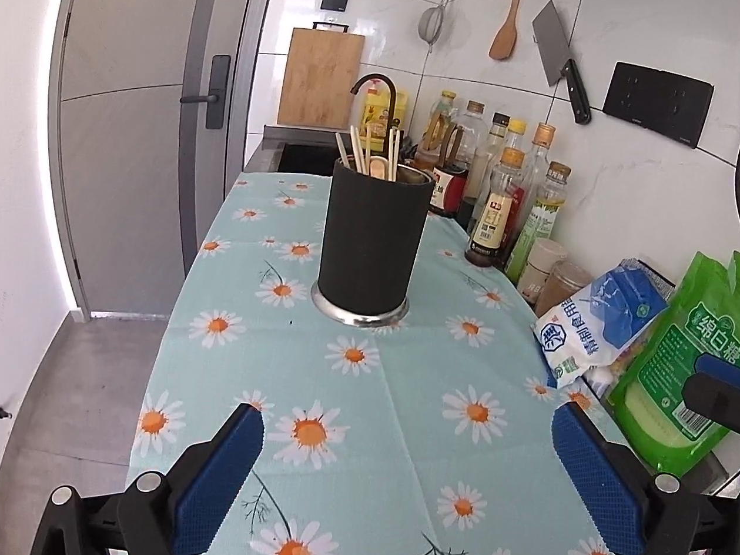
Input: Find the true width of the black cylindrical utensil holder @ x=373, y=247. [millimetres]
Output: 99 millimetres
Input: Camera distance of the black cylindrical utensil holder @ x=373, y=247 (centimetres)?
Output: 35.3 centimetres
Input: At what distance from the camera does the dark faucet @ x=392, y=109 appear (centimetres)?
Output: 105.2 centimetres
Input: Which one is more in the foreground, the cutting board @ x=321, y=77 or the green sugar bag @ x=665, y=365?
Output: the green sugar bag
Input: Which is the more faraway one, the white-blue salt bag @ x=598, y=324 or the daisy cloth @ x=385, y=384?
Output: the white-blue salt bag
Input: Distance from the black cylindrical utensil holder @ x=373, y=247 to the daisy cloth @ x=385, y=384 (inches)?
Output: 5.2 inches
